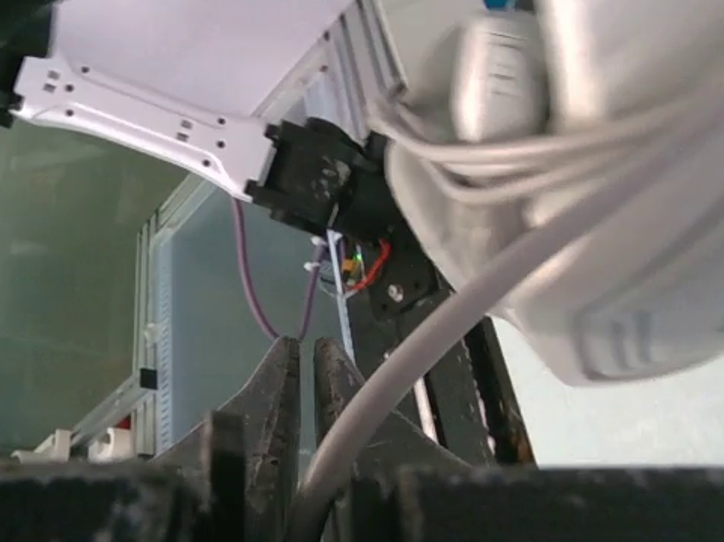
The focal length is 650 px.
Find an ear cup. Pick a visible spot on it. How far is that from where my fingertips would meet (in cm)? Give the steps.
Where the fingertips would meet: at (306, 344), depth ~ 14.9 cm
Ear cup: at (501, 77), depth ~ 12.7 cm
Forward = object depth - fingertip depth = 12.7 - 14.9 = -2.2 cm
Right of the fingertips ~ 3.9 cm
Down from the fingertips ~ -5.5 cm
Straight-line distance = sqrt(forward**2 + right**2 + down**2) = sqrt((-2.2)**2 + 3.9**2 + (-5.5)**2) = 7.1 cm
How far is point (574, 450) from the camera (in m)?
0.409
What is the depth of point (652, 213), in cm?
12.7
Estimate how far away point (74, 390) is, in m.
1.874
